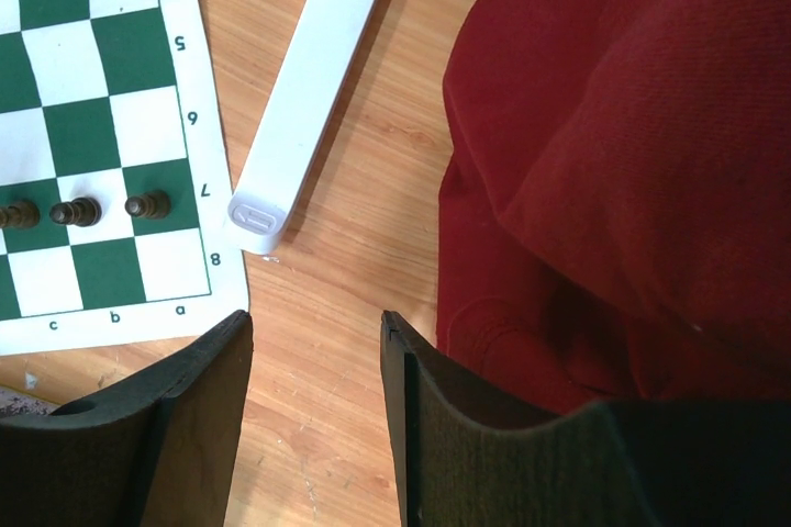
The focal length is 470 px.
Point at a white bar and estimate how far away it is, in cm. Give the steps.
Pixel: (340, 27)
Endpoints: (266, 108), (323, 131)
Apparent size = sqrt((323 - 266)^2 + (131 - 108)^2) = 61 px
Physical size ≈ 2.9 cm
Distance = focal length * physical size / apparent size = 470 * 2.9 / 61 = 22.3 cm
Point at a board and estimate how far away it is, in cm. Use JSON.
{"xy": [45, 104], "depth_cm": 24.5}
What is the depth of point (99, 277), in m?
0.258
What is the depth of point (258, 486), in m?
0.275
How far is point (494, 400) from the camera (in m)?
0.078
